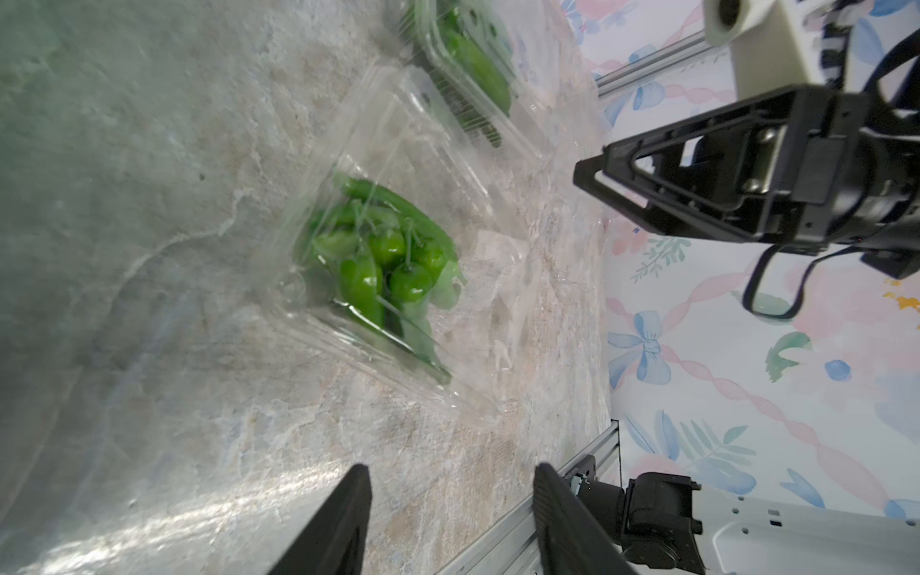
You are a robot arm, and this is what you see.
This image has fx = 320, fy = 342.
fingertip-to-container at x=439, y=346 lateral offset:
0.4 inches to the left
gripper advance needed to reach the container at x=439, y=346:
5.7 inches
